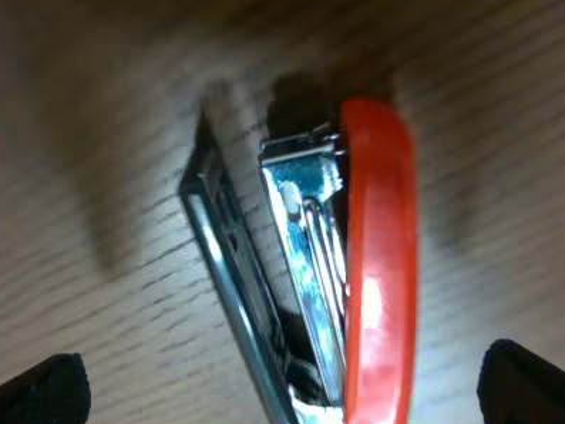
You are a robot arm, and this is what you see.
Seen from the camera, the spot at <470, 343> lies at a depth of 12 centimetres.
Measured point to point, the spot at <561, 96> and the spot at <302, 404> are 9 centimetres apart.
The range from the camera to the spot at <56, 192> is 10 centimetres.
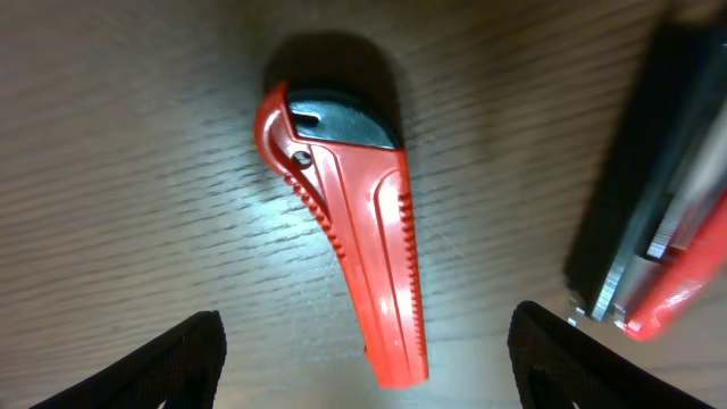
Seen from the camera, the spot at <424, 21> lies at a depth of 9 centimetres.
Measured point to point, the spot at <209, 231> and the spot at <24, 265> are 7 centimetres apart.
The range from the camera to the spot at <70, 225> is 13 centimetres.
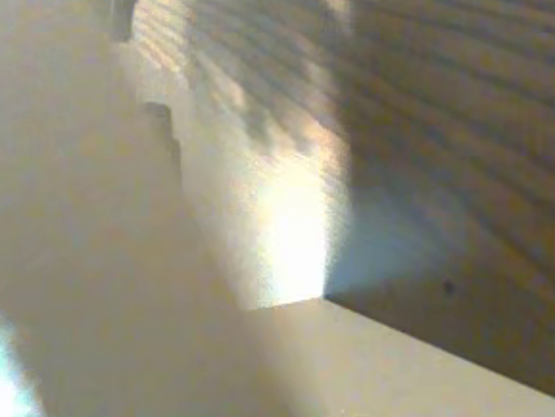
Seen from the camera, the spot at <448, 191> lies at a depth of 23 centimetres.
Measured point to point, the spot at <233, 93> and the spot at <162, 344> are 31 centimetres apart.
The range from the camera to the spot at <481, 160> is 21 centimetres.
